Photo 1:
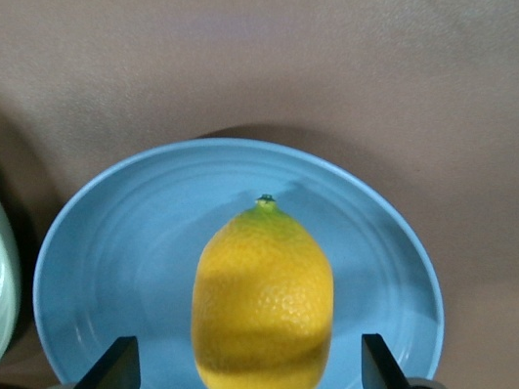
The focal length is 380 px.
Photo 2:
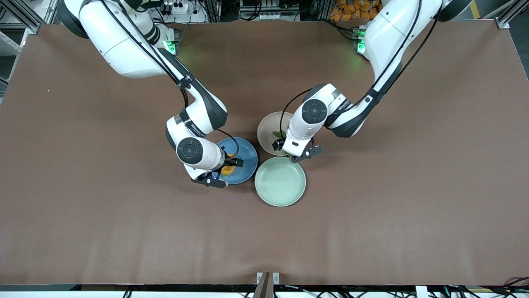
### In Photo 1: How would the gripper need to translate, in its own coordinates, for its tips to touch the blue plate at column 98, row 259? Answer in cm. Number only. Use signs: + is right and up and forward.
(-7.7, +2.9, +2.6)

